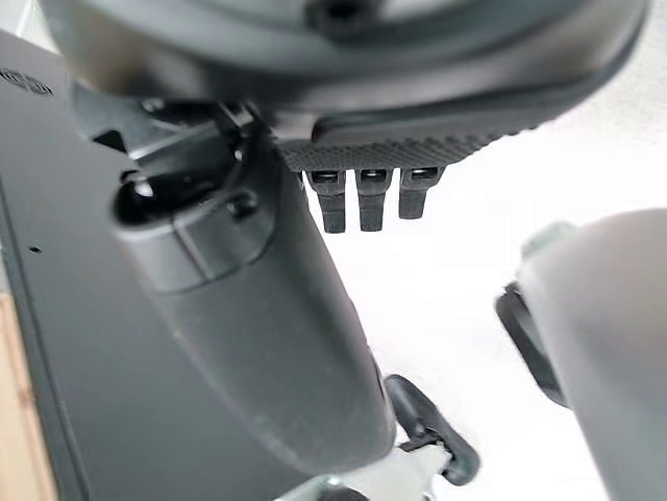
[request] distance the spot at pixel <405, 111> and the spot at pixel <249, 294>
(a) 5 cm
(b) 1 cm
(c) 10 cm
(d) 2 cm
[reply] a
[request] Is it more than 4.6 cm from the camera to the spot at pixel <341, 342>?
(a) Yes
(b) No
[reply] a
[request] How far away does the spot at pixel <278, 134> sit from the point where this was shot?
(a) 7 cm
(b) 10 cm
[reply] a
